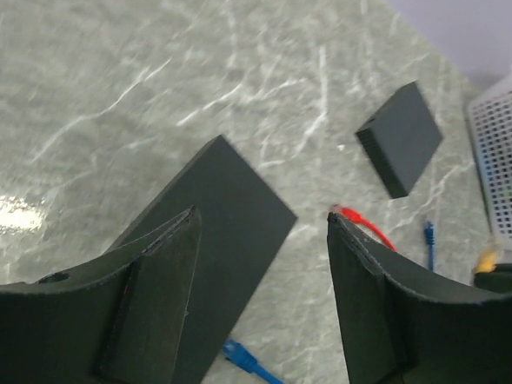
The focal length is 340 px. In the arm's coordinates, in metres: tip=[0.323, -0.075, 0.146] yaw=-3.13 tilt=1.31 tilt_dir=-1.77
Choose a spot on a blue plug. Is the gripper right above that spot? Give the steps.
Blue plug: pixel (236, 353)
Going straight down, the gripper lands at: (158, 249)
Error right in the image ≈ 0.061 m
Error up in the image ≈ -0.069 m
Image right, in the arm's axes = (cos(yaw), sin(yaw)) = (cos(-3.13), sin(-3.13)) = (-1.000, -0.012)
Image up, in the arm's axes = (-sin(yaw), cos(yaw)) = (0.012, -1.000)
Move = error right · image right + error up · image up = 0.061 · (-1.000, -0.012) + (-0.069) · (0.012, -1.000) = (-0.062, 0.068) m
Target = tip + move = (0.323, -0.075) + (-0.062, 0.068) = (0.261, -0.007) m
Distance to move = √((-0.062)² + 0.068²) = 0.092 m
Lined up (within 0.02 m)? 0.092 ≥ 0.02, so no
